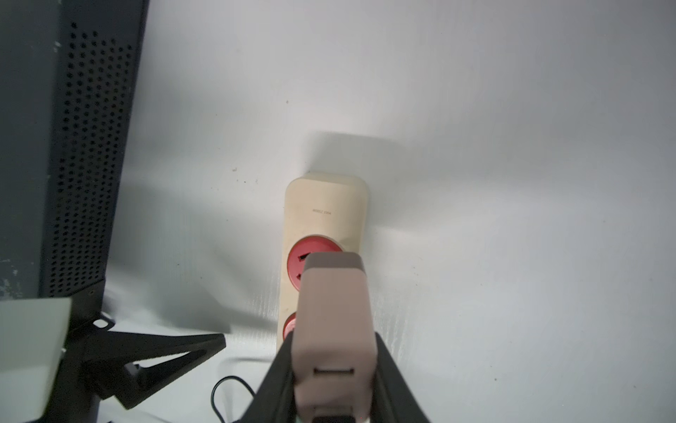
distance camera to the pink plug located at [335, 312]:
3.0 in.
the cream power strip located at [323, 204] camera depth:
5.1 in.
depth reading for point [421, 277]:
6.1 in.
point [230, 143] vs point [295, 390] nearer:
Point [295, 390].
